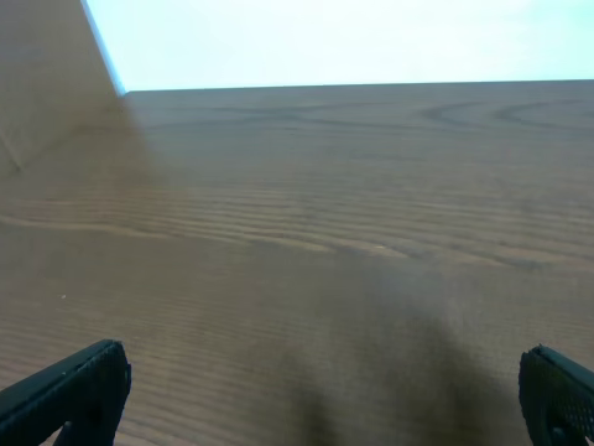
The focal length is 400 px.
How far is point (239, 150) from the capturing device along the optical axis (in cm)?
49.6

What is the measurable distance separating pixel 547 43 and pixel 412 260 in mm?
377

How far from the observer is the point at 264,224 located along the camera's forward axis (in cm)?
38.0

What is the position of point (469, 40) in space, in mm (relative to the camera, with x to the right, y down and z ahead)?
(225, -237, 504)

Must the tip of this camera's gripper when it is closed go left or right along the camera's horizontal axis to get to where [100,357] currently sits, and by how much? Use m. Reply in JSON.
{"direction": "left", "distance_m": 0.047}

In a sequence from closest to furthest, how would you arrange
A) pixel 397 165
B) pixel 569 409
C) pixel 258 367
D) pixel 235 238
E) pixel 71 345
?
pixel 569 409
pixel 258 367
pixel 71 345
pixel 235 238
pixel 397 165

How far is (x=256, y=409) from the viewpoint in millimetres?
245

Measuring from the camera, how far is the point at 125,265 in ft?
1.21

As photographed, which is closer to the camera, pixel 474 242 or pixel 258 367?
pixel 258 367

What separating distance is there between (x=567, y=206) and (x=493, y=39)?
0.912ft

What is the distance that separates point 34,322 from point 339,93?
1.479 ft

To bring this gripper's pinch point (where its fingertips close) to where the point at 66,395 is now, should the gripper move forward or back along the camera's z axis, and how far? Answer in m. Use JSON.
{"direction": "back", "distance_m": 0.018}

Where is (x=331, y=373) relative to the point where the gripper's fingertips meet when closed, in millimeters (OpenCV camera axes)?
(16, 62, 159)

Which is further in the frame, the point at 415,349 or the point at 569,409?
the point at 415,349

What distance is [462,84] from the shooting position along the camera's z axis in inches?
21.15

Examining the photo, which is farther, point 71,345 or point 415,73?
point 415,73

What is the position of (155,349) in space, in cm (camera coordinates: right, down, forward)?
(-10.0, 9.0, 29.3)

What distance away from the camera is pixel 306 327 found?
0.28 m

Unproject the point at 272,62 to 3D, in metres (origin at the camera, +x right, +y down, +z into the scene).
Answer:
(-0.035, -0.241, 0.607)

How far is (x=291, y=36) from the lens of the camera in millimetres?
573

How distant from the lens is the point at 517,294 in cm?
27.1

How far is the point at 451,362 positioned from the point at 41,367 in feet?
0.93

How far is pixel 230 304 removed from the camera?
0.31 m

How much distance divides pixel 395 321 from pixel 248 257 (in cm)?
13.9

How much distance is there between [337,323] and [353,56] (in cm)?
42.0

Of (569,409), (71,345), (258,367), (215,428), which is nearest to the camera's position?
(569,409)

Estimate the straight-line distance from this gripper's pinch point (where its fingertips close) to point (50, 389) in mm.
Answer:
54
